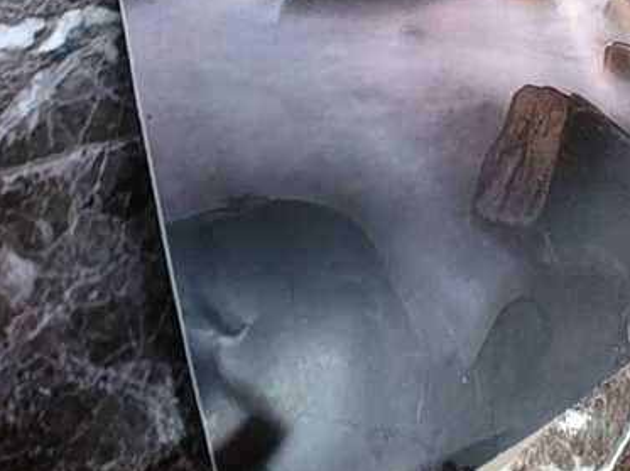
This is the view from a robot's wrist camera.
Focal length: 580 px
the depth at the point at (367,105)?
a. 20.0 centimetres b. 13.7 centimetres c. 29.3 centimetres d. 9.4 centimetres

b.

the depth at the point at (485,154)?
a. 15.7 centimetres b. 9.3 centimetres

a.

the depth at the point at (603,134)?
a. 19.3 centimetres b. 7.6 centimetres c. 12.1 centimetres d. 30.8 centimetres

a.

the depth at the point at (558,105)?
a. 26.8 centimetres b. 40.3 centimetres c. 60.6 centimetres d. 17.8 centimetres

d.

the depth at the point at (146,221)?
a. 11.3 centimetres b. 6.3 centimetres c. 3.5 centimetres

a.

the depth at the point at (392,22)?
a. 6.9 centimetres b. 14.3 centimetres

b.

